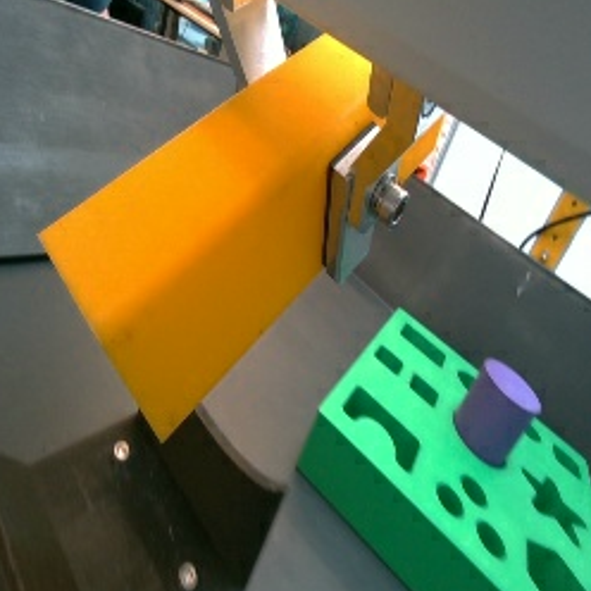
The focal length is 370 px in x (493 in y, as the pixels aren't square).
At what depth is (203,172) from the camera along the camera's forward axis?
9.9cm

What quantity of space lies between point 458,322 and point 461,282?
0.145ft

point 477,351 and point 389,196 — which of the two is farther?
point 477,351

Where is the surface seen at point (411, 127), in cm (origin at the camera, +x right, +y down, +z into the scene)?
(3.1, -3.4, 10.0)

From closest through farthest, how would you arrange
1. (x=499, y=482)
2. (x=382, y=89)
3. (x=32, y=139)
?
(x=382, y=89) < (x=499, y=482) < (x=32, y=139)

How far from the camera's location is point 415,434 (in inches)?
12.14

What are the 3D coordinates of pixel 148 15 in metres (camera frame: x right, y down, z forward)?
(-1.426, -2.046, 3.559)

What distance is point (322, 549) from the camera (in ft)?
0.869

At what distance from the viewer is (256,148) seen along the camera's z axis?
104 millimetres

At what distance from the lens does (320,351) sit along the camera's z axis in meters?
0.430

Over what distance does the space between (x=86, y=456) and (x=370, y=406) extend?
8.55 inches

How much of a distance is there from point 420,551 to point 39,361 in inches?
11.64

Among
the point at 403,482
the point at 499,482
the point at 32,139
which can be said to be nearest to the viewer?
the point at 403,482

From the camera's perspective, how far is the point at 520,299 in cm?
50.2

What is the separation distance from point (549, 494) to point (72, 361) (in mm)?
424

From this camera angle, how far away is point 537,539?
0.926ft

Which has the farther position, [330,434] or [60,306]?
[60,306]

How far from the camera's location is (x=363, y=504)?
0.277 metres

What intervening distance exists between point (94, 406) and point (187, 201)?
8.80 inches

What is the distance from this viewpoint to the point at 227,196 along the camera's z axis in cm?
9.4

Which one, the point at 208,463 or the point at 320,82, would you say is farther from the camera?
the point at 208,463

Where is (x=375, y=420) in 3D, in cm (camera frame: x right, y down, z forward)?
(6.9, 8.2, 32.4)

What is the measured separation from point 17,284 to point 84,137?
5.54 inches
